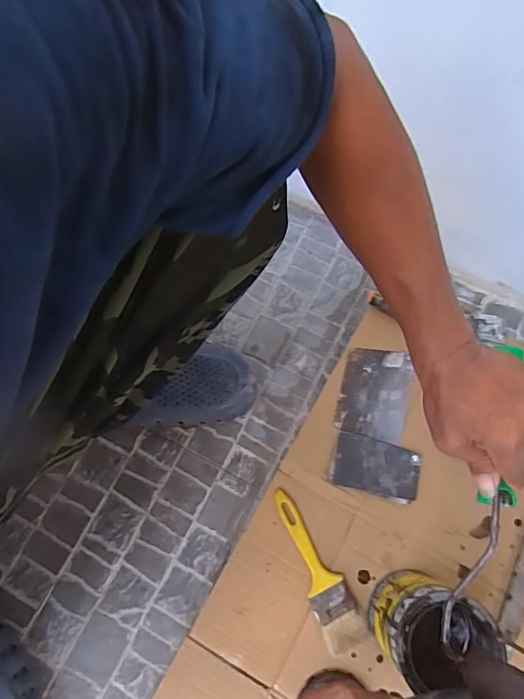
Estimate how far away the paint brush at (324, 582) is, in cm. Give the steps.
Opposite edges: (281, 488), (350, 651)
True size across the view ≈ 21.9 cm
Apparent size = sqrt((350 - 281)^2 + (651 - 488)^2) = 177 px
Focal length ≈ 460 px
Distance from the camera = focal length * true size / apparent size = 460 * 21.9 / 177 = 56.9 cm
